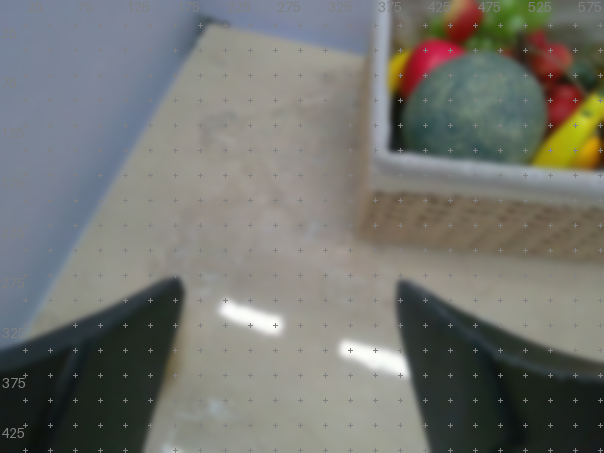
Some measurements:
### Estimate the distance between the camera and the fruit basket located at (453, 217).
Roughly 36.4 cm.

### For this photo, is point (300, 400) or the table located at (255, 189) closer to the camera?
I'd say point (300, 400).

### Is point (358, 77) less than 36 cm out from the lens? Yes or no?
No

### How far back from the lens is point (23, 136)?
Its depth is about 37.3 cm.

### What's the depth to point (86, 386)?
Its depth is about 8.4 cm.

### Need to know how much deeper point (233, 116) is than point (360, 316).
Roughly 11.0 cm farther from the camera.

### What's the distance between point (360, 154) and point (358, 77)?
Approximately 14.3 cm.

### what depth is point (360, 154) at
48.6 cm from the camera.

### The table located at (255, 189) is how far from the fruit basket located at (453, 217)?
24.3 cm or so.

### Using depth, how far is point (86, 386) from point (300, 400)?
32.8 cm or so.

